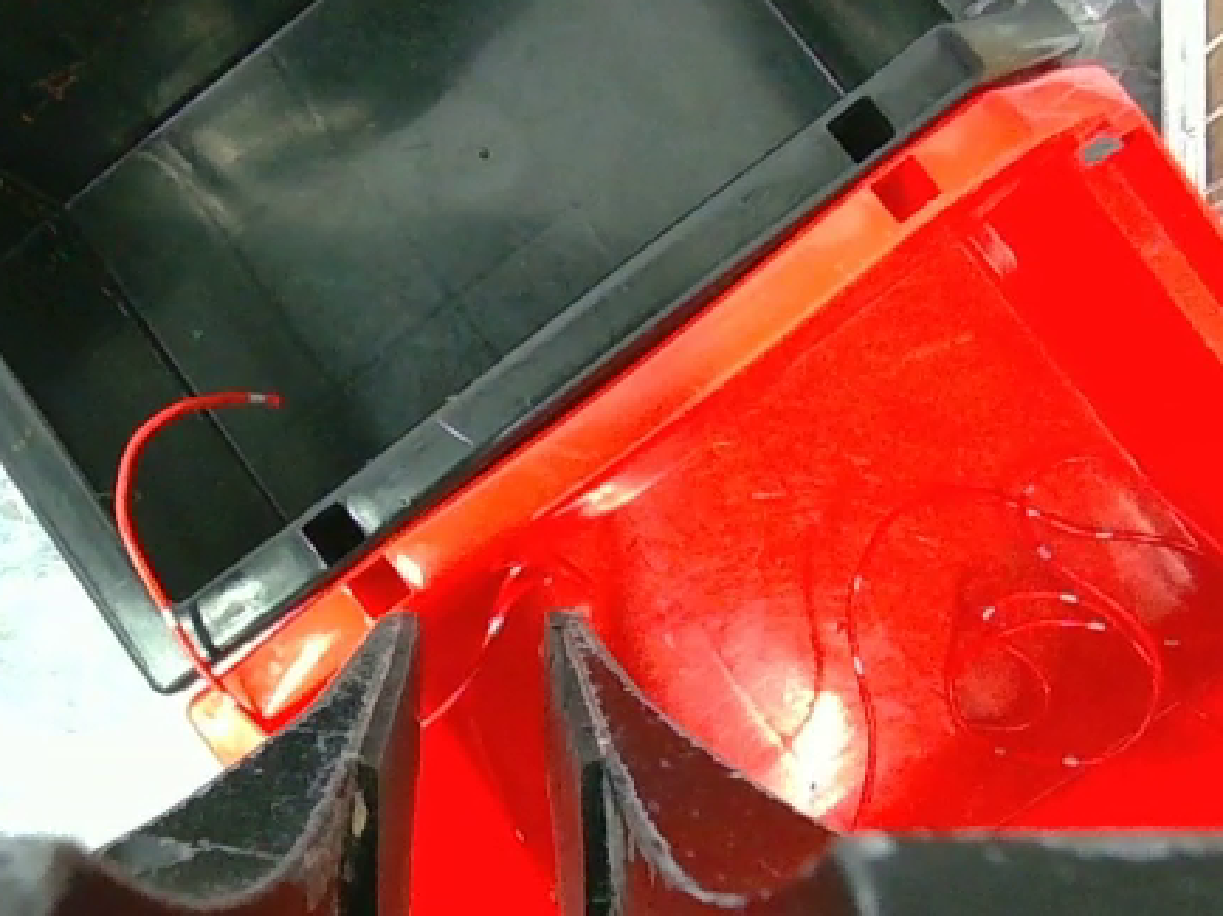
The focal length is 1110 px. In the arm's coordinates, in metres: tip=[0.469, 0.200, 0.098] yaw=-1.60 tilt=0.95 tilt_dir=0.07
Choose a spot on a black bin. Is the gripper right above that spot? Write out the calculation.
Black bin: at (376, 128)
Where the gripper would land: (529, 622)
Gap right in the image ~ -0.031 m
Gap up in the image ~ 0.103 m
Image right, in the arm's axes = (cos(yaw), sin(yaw)) = (cos(-1.60), sin(-1.60)) = (-0.029, -1.000)
Image up, in the arm's axes = (-sin(yaw), cos(yaw)) = (1.000, -0.029)
Move = gap right * image right + gap up * image up = -0.031 * (-0.029, -1.000) + 0.103 * (1.000, -0.029) = (0.104, 0.028) m
Target = tip + move = (0.469, 0.200) + (0.104, 0.028) = (0.573, 0.228) m
Distance to move = sqrt(0.104**2 + 0.028**2) = 0.108 m
Lined up (within 0.02 m)? 0.108 >= 0.02, so no
